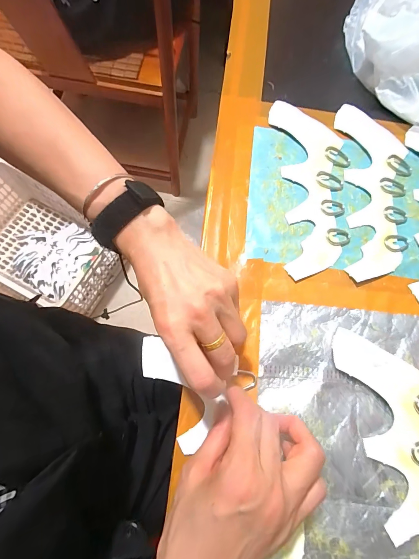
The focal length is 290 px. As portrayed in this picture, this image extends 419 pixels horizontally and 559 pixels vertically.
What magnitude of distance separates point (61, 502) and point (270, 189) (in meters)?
0.344

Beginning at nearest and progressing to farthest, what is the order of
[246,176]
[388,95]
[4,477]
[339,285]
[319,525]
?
[4,477], [319,525], [339,285], [246,176], [388,95]

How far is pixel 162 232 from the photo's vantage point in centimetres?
23.7

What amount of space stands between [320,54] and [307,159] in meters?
0.195

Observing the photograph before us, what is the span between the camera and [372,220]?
327 mm

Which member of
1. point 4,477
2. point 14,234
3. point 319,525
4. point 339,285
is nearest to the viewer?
point 4,477

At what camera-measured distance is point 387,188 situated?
339mm

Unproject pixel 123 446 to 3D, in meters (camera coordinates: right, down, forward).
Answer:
(-0.106, 0.206, 0.361)

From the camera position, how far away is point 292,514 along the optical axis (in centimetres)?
19.0

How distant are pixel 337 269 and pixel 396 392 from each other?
0.126 meters

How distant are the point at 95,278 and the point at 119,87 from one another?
52.8 cm

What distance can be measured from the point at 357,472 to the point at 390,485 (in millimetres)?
28

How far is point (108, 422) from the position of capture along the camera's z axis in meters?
0.349

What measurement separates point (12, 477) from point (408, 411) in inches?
12.49

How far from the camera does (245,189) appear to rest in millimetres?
331

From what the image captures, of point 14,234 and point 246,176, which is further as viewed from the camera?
point 14,234

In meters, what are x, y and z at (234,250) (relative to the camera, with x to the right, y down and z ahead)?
(0.026, -0.031, 0.308)

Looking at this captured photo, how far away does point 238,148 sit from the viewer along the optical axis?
34.3 cm

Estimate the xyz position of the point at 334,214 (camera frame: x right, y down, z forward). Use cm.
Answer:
(14.0, -7.3, 32.6)

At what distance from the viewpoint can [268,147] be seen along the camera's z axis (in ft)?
1.141

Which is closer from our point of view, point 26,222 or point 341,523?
point 341,523

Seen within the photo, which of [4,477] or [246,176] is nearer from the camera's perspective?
[4,477]

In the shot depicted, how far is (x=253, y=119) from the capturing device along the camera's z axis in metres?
0.360
